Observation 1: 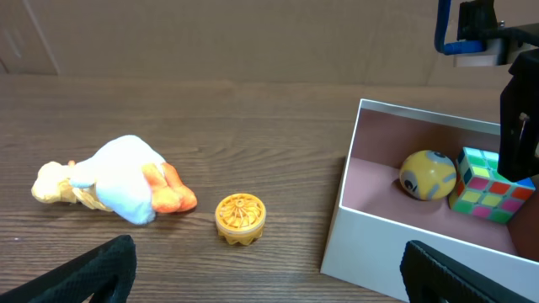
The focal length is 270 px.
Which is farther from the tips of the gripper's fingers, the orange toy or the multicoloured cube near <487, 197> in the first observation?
the multicoloured cube
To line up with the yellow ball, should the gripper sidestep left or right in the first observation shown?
right
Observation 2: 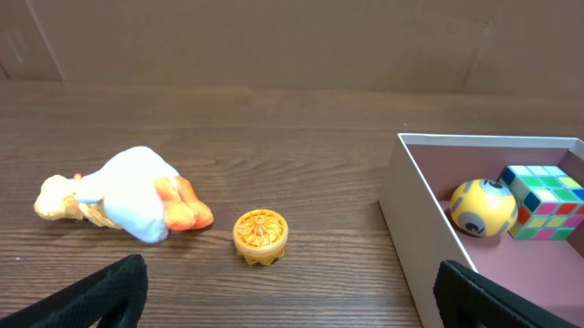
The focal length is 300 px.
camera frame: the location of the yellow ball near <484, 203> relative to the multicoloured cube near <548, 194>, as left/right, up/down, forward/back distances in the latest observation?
7 cm to the left; 1 cm down; 1 cm back
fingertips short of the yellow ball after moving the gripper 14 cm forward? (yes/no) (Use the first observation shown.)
yes
